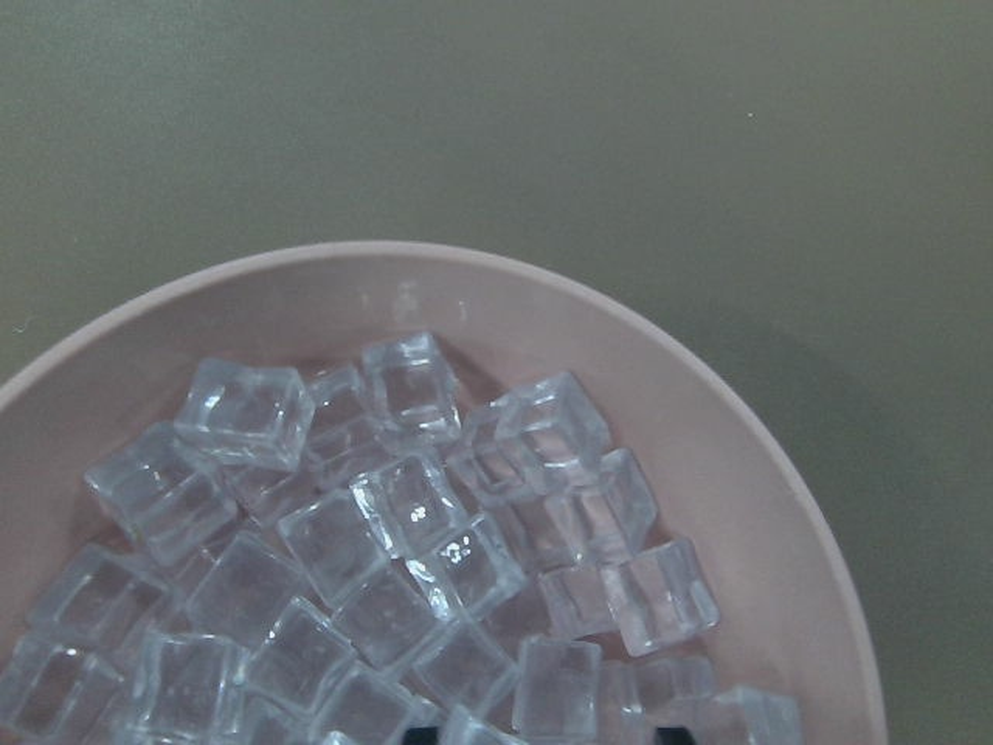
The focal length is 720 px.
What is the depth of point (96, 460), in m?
0.164
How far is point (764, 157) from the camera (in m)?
0.312
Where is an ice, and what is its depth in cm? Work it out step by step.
Position in the image: (245, 415)
Endpoints: (182, 406), (308, 422)
Size in the image = √((308 - 182)² + (422 - 406)²) = 127 px
True size ≈ 2.9 cm
Distance = focal length × true size / size in the image = 720 × 2.9 / 127 = 16.4 cm
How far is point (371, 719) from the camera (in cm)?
17.6
